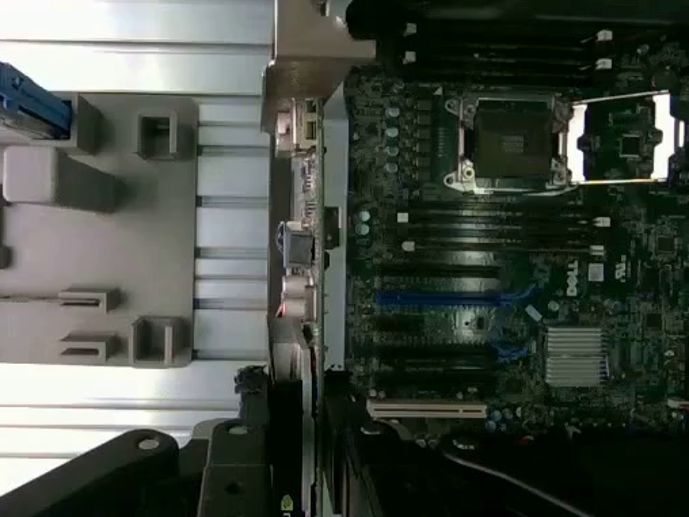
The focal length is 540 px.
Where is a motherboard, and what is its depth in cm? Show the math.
Position in the image: (521, 272)
Opposite edges: (522, 85), (524, 432)
Apparent span = √((524 - 522)² + (432 - 85)²) = 347 px
Physical span ≈ 26.0 cm
Depth = focal length × physical span / apparent span = 540 × 26.0 / 347 = 40.5 cm
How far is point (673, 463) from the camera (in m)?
0.382
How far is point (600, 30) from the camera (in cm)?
39.4
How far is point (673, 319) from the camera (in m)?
0.400
